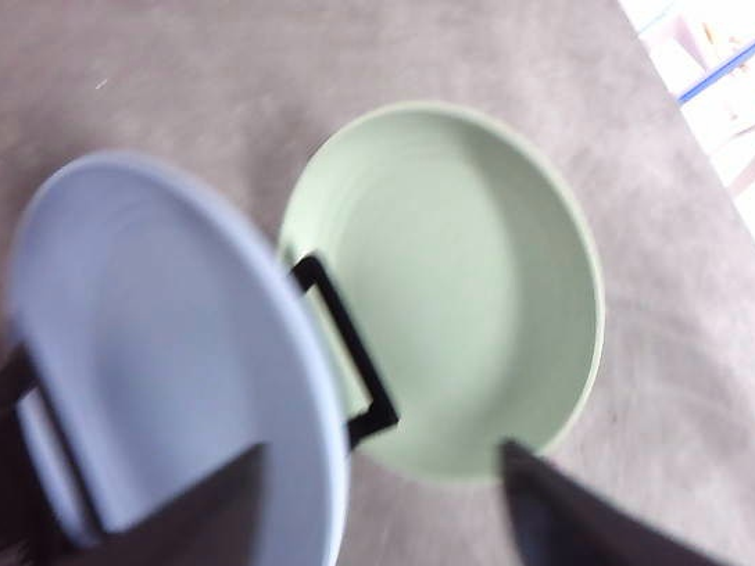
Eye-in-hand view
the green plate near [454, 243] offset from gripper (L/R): 3.7 centimetres right
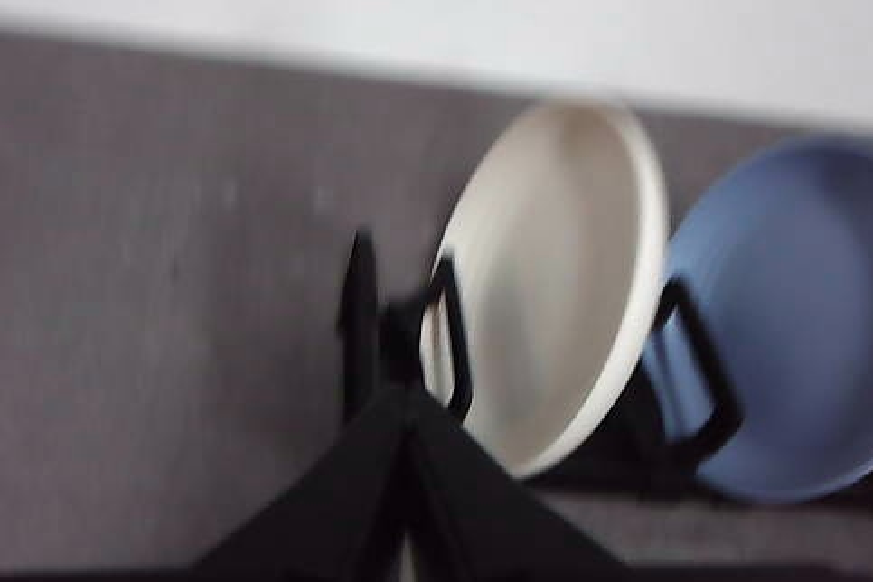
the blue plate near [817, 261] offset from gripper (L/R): 22.8 centimetres right
